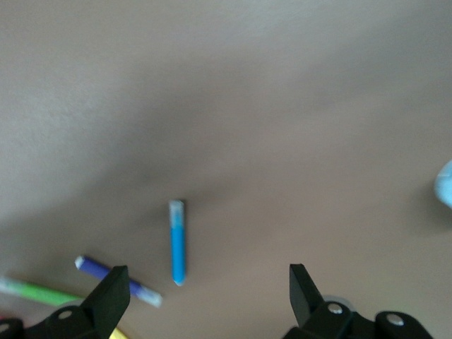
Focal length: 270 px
Question: If this photo were rotated 180 degrees, would the green marker located at (18, 287) end up right of centre?
[a] yes [b] no
Answer: a

Question: To put the green marker located at (18, 287) dead centre, is aiming the camera a bit more to the left the correct fix?
[a] no [b] yes
Answer: b

